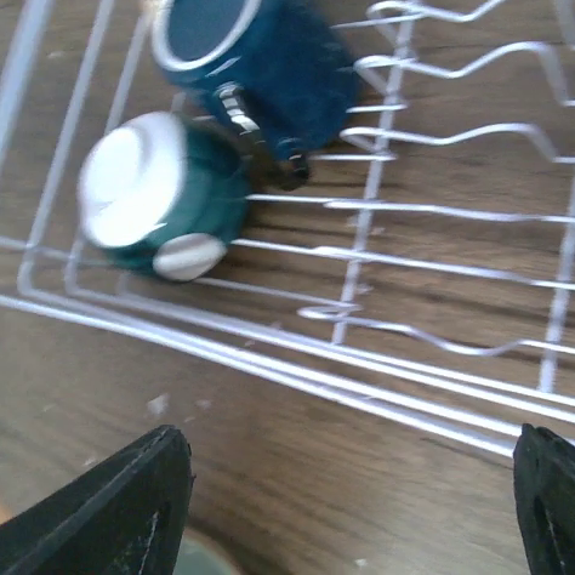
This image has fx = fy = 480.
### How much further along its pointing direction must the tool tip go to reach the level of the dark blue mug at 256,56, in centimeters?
Approximately 18.6 cm

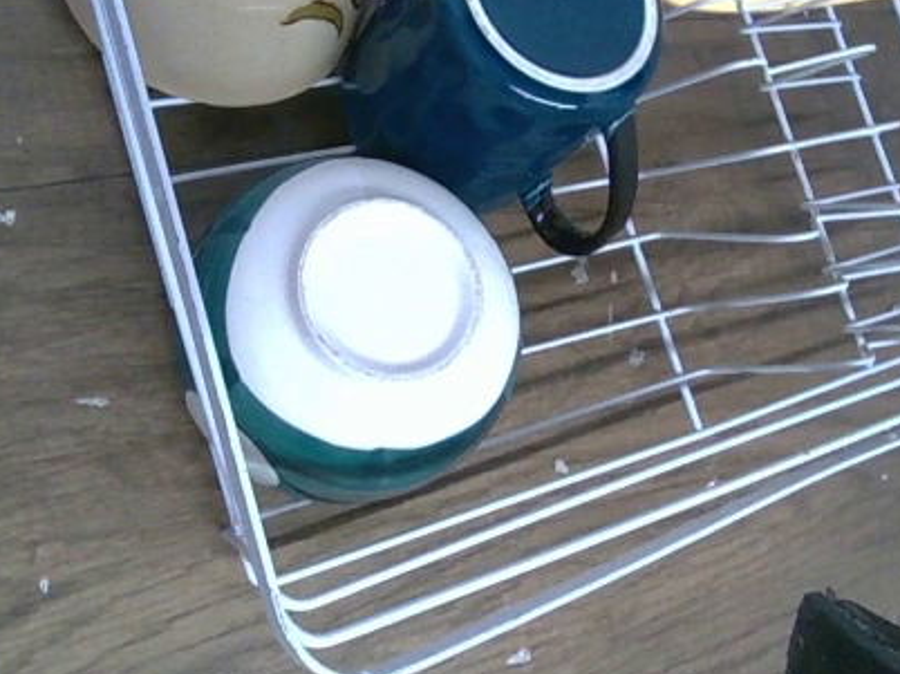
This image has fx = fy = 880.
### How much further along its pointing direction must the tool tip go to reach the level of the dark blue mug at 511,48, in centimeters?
Approximately 19.9 cm

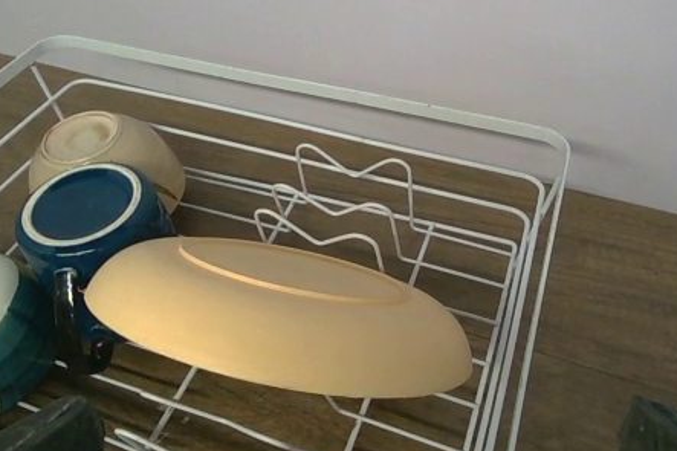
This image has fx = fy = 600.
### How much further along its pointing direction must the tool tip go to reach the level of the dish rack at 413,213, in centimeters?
Approximately 36.6 cm

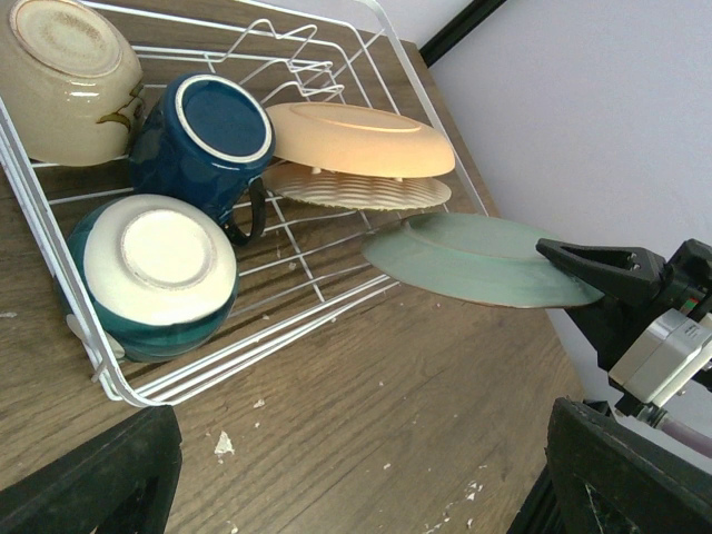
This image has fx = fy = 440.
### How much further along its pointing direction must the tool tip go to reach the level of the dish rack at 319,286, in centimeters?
Approximately 32.3 cm

